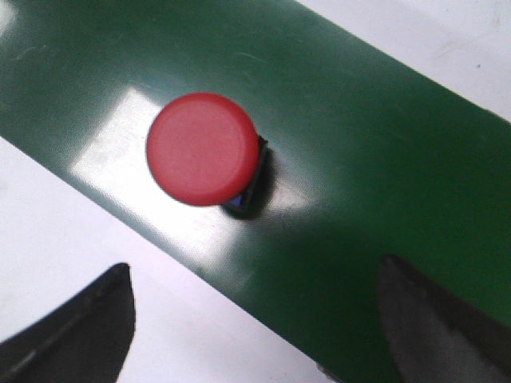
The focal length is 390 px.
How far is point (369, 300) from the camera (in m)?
0.190
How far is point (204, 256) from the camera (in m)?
0.199
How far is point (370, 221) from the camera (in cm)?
19.5
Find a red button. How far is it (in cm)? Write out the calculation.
Position in the image: (203, 140)
Opposite edges: (202, 92), (202, 205)
Size in the image = 205 − 92 = 113 px
Physical size ≈ 3.5 cm
Depth = focal length × physical size / size in the image = 390 × 3.5 / 113 = 12.1 cm
